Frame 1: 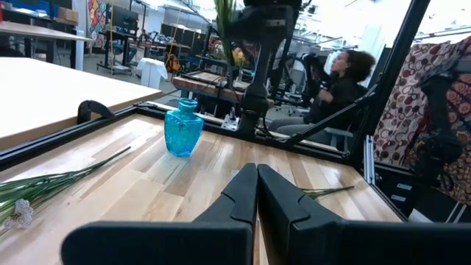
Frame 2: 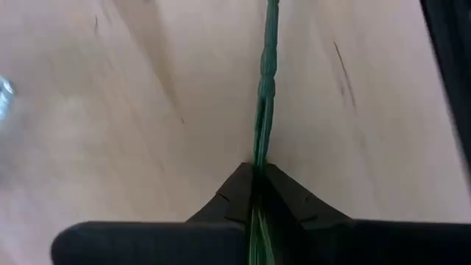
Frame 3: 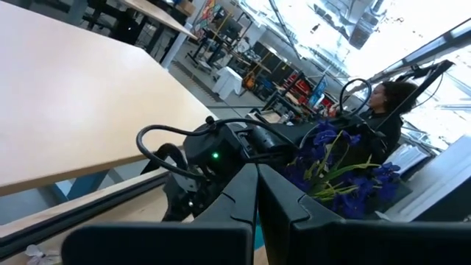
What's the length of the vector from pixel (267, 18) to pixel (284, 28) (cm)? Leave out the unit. 46.2
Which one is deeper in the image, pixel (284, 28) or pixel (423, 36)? pixel (284, 28)
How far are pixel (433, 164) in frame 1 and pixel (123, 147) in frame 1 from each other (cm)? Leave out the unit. 90.4
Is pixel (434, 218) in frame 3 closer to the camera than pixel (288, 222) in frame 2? No
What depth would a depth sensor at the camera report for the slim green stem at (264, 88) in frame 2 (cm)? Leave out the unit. 10.8
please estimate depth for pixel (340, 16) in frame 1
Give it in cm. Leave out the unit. 488.0
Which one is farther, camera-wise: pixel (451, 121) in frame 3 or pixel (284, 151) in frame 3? pixel (451, 121) in frame 3
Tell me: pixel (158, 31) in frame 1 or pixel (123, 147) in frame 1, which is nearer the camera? pixel (123, 147) in frame 1
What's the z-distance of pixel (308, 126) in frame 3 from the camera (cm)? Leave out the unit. 43.9
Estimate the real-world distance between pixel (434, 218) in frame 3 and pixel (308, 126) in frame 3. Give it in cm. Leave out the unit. 381.2
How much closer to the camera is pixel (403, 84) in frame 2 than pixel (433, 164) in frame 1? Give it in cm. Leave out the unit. 62.6
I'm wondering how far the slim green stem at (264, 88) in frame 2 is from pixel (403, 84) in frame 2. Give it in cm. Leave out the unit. 7.3
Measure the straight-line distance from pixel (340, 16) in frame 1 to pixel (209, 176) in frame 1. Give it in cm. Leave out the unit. 551.3
